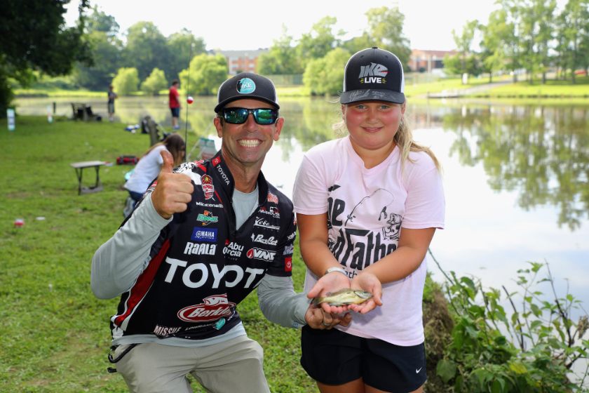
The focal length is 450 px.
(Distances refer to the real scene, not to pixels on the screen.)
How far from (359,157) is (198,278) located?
3.50ft

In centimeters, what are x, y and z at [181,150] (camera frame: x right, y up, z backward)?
(-191, 77, -765)

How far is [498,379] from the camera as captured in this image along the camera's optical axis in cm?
344

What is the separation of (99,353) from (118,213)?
16.6 ft

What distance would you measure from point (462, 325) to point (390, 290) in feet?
6.52

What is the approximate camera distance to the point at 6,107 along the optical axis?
29.4 metres

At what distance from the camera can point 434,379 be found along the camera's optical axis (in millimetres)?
4305

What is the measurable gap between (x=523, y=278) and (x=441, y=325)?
1.13m

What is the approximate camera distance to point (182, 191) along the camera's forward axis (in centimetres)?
206

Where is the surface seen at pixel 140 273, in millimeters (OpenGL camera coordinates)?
(-766, -382, -2258)

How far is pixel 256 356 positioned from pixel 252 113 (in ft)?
4.64

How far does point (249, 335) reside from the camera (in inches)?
190

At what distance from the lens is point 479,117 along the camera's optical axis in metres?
29.1

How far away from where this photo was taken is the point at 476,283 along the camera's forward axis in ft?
19.1

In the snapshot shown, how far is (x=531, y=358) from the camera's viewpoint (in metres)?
4.92

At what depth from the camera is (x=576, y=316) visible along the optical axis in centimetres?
581

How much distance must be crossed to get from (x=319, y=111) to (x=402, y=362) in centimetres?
3421

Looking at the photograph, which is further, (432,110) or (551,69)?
(551,69)

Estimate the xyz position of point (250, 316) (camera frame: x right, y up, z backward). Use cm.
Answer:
(-50, -137, -518)

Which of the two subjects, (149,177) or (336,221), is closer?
(336,221)

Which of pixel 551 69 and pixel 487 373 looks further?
pixel 551 69

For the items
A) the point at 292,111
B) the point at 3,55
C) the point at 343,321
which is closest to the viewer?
the point at 343,321

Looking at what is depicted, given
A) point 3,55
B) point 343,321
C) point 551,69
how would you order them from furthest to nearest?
1. point 551,69
2. point 3,55
3. point 343,321
